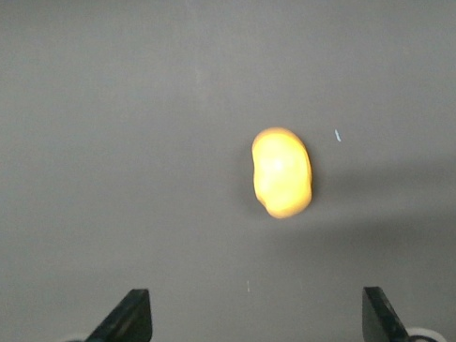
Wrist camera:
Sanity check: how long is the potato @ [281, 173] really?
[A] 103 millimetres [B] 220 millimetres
[A]

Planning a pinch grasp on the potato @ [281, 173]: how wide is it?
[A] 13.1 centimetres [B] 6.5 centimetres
[B]

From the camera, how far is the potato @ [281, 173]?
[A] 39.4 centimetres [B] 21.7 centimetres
[A]

